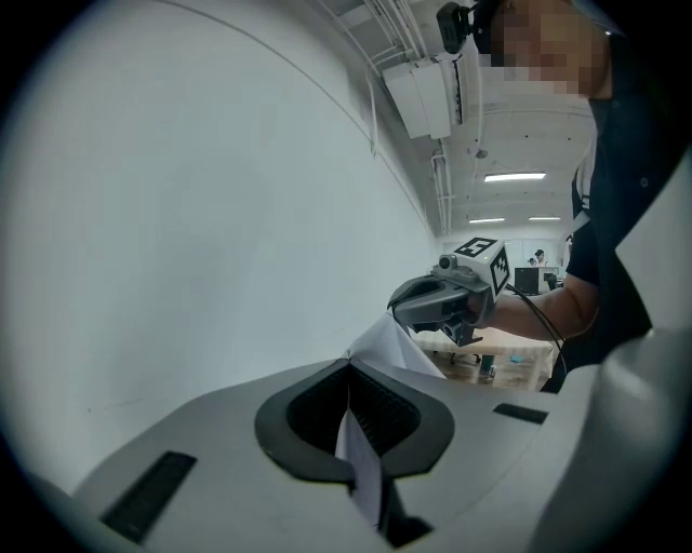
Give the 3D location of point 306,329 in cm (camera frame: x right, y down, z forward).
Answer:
(-12.8, 16.5, 50.7)

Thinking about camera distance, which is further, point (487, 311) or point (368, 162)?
point (368, 162)

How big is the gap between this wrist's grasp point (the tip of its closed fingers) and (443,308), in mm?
130

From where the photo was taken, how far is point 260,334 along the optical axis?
0.377 metres

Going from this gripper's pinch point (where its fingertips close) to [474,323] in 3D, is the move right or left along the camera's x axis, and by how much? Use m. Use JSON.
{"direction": "right", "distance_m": 0.165}

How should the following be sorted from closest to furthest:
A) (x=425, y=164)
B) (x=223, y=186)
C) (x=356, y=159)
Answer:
(x=223, y=186)
(x=356, y=159)
(x=425, y=164)

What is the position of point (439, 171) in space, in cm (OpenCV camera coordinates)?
(148.2, -171.7, 209.4)

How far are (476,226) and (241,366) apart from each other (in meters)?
7.004

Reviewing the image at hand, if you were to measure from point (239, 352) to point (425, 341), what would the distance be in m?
1.043

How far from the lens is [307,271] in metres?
0.522

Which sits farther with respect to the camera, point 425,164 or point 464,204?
point 464,204

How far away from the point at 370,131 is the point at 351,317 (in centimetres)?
130.6

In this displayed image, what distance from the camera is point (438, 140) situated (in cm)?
161.3

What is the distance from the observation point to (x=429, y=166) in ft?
8.827

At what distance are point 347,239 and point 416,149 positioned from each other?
292.2 centimetres

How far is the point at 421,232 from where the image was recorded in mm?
2578

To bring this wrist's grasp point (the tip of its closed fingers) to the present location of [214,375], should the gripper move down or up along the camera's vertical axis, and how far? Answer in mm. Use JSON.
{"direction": "down", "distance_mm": 158}

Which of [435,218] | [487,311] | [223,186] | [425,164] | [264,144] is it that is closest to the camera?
[487,311]

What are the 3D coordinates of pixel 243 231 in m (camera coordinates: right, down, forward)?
(-0.247, -0.115, 0.348)

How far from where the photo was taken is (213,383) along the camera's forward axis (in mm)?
261

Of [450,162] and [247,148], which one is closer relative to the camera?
[247,148]

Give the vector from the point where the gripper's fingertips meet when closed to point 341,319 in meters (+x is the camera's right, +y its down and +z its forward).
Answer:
(-0.028, 0.114, 0.556)

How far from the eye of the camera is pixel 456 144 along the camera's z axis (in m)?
2.246

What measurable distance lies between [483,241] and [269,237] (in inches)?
18.46

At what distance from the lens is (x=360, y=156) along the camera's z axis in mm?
852

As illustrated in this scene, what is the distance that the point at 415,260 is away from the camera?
2.022 m

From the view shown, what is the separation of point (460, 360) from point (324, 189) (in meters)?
2.513
